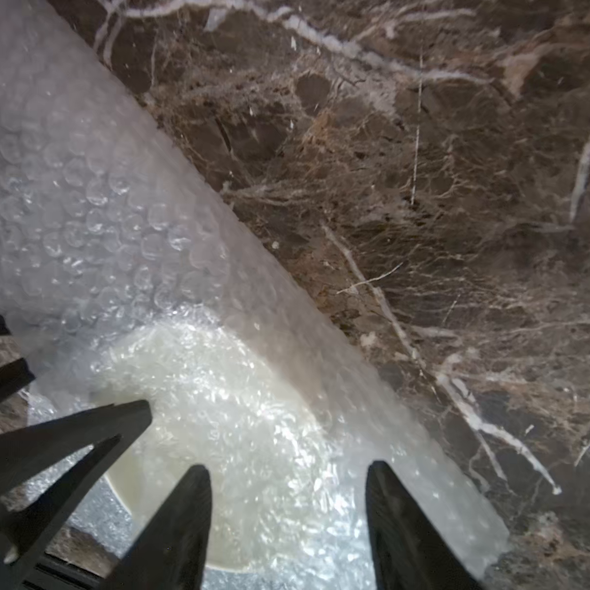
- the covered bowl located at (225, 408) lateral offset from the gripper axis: 2.7 cm left
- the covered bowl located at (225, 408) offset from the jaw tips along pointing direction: 4.3 cm
